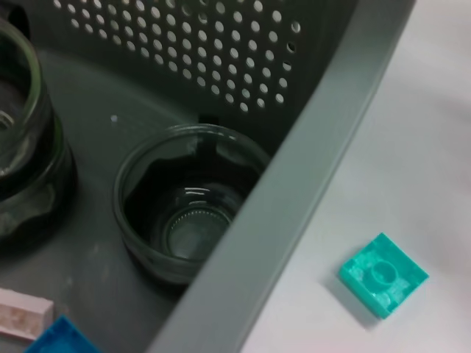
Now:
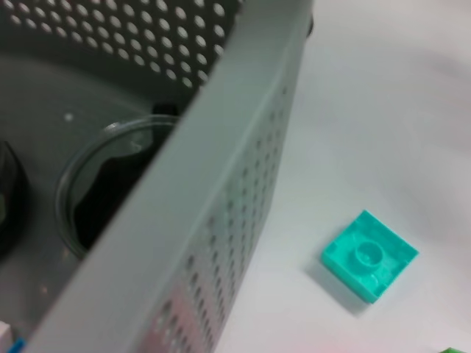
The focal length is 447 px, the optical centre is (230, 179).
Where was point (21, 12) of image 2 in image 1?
[82, 17]
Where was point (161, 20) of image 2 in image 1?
[216, 41]
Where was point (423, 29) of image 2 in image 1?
[442, 75]
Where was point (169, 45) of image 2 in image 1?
[220, 64]
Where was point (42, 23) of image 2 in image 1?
[100, 30]
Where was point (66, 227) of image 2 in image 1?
[120, 216]
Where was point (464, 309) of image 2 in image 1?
[465, 333]
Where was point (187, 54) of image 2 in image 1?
[235, 73]
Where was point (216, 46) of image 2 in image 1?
[265, 69]
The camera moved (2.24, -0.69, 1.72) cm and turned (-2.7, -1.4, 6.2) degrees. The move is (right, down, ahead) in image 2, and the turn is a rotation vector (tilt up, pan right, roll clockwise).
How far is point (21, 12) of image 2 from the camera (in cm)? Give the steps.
Match in image 1: (82, 17)
Lens distortion: small
With the camera's turn undone = (82, 17) rotated by (2.7, 1.4, -6.2) degrees = (74, 11)
Parallax in x = 74 - 21 = 53 px
Pixels from centre = 74 - 230 = -156 px
Depth = (focal length × move right - pixels from centre × move ahead) / parallax = (447 × 2.24 - (-156) × 1.72) / 53 = (1001.28 - (-268.32)) / 53 = 1269.6 / 53 = 24.0 cm
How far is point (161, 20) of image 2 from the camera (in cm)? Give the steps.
Match in image 1: (216, 41)
Lens distortion: small
With the camera's turn undone = (216, 41) rotated by (2.7, 1.4, -6.2) degrees = (211, 20)
Parallax in x = 211 - 161 = 50 px
Pixels from centre = 211 - 230 = -19 px
Depth = (focal length × move right - pixels from centre × move ahead) / parallax = (447 × 2.24 - (-19) × 1.72) / 50 = (1001.28 - (-32.68)) / 50 = 1033.96 / 50 = 20.7 cm
